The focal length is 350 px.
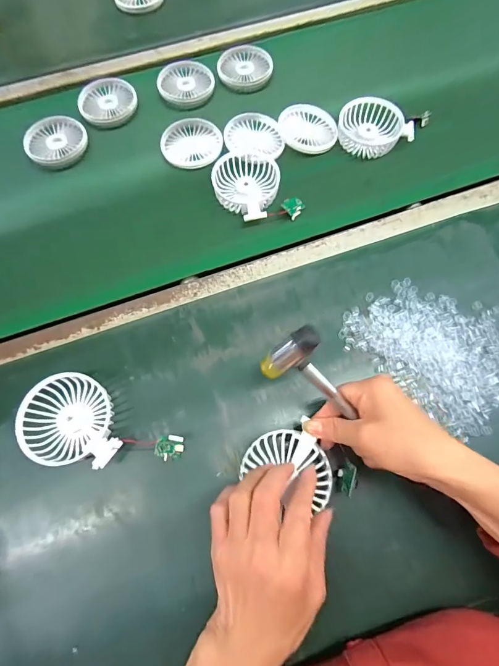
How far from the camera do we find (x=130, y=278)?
43.8cm

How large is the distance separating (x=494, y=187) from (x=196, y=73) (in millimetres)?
475

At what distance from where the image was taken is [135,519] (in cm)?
35.2

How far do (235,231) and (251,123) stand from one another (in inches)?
6.95

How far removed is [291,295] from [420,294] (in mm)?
154

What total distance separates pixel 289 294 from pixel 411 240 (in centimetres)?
18.0

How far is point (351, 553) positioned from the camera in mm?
342

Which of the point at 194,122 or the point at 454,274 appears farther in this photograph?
the point at 194,122

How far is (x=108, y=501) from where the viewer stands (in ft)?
1.16

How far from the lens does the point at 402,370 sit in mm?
387

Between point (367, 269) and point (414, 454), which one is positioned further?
point (367, 269)

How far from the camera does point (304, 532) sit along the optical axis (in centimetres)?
27.0

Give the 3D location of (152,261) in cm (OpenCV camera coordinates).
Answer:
(-12.3, -9.2, 44.7)

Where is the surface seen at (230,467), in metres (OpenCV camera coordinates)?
(-0.020, 0.140, 0.367)

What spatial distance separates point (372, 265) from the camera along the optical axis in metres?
0.44

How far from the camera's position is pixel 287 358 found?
320 millimetres

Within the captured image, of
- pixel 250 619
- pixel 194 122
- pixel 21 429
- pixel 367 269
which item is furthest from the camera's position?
pixel 194 122

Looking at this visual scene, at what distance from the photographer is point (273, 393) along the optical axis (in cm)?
38.9

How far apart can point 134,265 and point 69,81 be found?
371mm

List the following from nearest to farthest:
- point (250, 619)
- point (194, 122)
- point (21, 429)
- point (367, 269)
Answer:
point (250, 619) < point (21, 429) < point (367, 269) < point (194, 122)

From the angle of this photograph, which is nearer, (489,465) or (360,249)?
(489,465)

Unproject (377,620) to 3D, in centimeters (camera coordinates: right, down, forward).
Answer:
(11.6, 26.1, 31.9)

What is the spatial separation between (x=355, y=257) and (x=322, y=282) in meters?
0.06
